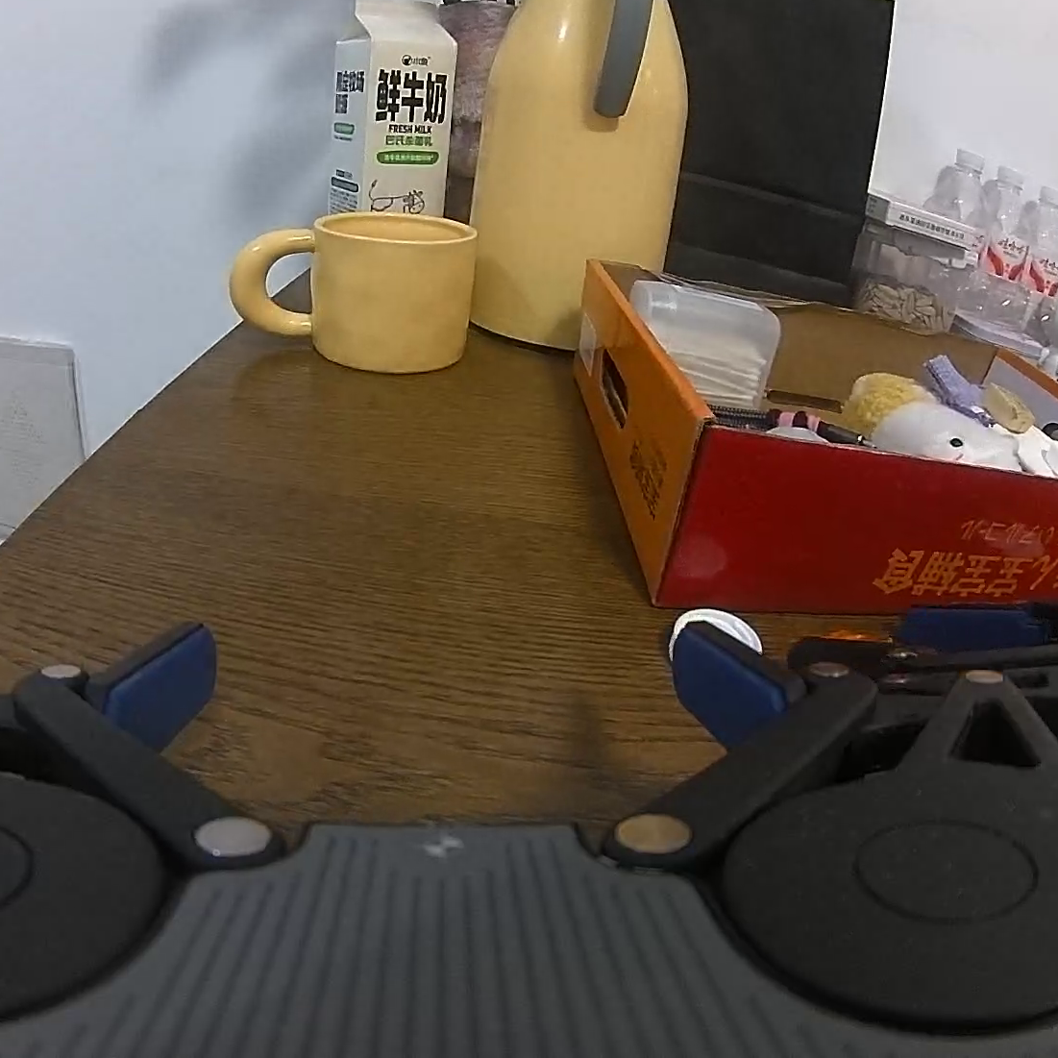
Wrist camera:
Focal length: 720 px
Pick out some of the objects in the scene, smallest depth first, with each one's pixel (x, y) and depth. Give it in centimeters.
white plush toy: [932, 430], 26.9 cm
yellow mug: [391, 292], 37.8 cm
clear plastic container: [725, 346], 37.9 cm
flower vase: [478, 27], 48.4 cm
clear plastic container: [905, 277], 52.3 cm
plastic water bottle: [957, 194], 56.5 cm
plastic water bottle: [1000, 292], 57.2 cm

